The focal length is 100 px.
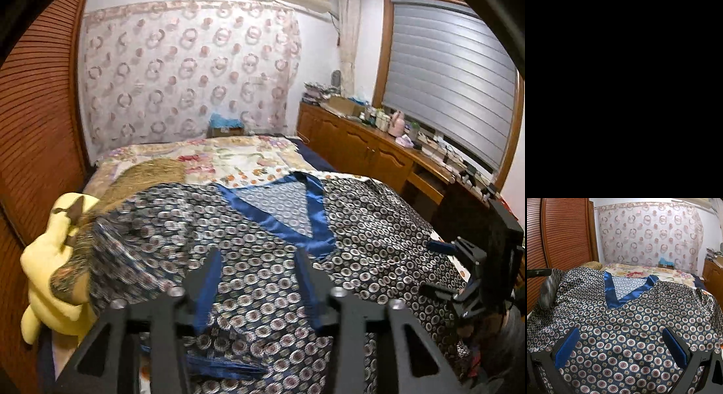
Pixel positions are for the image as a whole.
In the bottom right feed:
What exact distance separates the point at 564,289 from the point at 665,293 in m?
0.368

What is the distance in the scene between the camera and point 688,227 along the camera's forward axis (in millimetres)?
1287

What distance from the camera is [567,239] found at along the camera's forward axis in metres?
0.840

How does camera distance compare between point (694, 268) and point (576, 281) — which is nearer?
point (576, 281)

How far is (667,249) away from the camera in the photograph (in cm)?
169.7

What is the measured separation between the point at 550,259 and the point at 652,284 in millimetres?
924

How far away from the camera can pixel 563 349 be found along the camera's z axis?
6.7 centimetres

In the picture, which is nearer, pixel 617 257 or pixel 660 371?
pixel 660 371

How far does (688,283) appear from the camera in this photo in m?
0.948

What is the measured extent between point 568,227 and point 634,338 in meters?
1.219

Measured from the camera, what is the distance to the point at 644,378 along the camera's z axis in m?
0.129

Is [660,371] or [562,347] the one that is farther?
[660,371]

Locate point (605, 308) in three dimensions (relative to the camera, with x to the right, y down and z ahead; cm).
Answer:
(-5.5, 3.6, 28.3)

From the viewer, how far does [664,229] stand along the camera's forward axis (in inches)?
59.57

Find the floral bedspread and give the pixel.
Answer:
[646,272]

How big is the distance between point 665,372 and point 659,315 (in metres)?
0.145

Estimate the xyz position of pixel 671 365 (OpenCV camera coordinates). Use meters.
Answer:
(0.088, 0.127, 0.139)

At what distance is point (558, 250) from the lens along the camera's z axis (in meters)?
0.770
